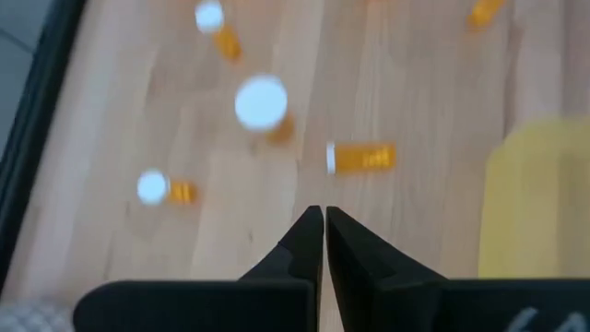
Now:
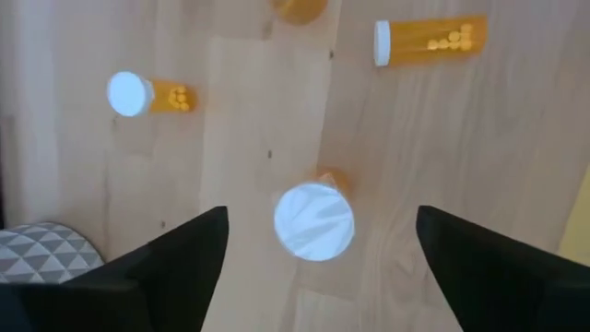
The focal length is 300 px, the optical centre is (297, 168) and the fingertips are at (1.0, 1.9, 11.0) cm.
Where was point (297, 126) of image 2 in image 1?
[271, 215]
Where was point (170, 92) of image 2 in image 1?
[178, 188]
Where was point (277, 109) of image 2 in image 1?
[257, 203]
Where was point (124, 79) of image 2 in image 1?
[151, 175]
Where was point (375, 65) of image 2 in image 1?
[328, 173]
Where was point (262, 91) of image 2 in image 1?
[246, 190]
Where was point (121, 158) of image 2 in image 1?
[127, 237]
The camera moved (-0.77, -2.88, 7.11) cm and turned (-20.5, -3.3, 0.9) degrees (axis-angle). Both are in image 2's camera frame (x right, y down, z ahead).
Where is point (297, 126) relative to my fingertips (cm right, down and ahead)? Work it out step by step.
In image 1: (271, 215)
Lens distortion: small
With the camera's turn undone = (271, 215) rotated by (20.5, 3.3, -0.9) degrees = (288, 107)
Parallax in y = 107 - 126 = -19 px
Pixels from centre = 107 - 168 = -61 px
Depth = (focal length × move down - pixels from centre × move ahead) / parallax = (300 × (-2.88) - (-61) × 7.11) / (-19) = (-864 - (-433.71)) / (-19) = -430.29 / (-19) = 22.6 cm
Right of the camera = (x - centre x) × depth / focal length = (297 - 297) × 22.6 / 300 = 0.0 cm
Down from the camera = (y - centre y) × depth / focal length = (126 - 168) × 22.6 / 300 = -3.2 cm
From the fingertips = (right, down, depth) - fingertips = (0.0, -3.2, 22.6) - (1.0, 1.9, 11.0) = (-1.0, -5.1, 11.6) cm
Between the fingers? no
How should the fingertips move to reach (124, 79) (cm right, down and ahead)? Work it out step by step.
In image 1: (151, 175)
Lens distortion: small
With the camera's turn undone = (151, 175) rotated by (20.5, 3.3, -0.9) degrees = (164, 67)
Parallax in x = 164 - 124 = 40 px
Pixels from centre = 164 - 297 = -133 px
Depth = (focal length × move right - pixels from centre × move ahead) / parallax = (300 × (-0.77) - (-133) × 7.11) / 40 = (-231 - (-945.63)) / 40 = 714.63 / 40 = 17.9 cm
Right of the camera = (x - centre x) × depth / focal length = (124 - 297) × 17.9 / 300 = -10.3 cm
Down from the camera = (y - centre y) × depth / focal length = (79 - 168) × 17.9 / 300 = -5.3 cm
From the fingertips = (right, down, depth) - fingertips = (-10.3, -5.3, 17.9) - (1.0, 1.9, 11.0) = (-11.3, -7.2, 6.9) cm
Between the fingers? no
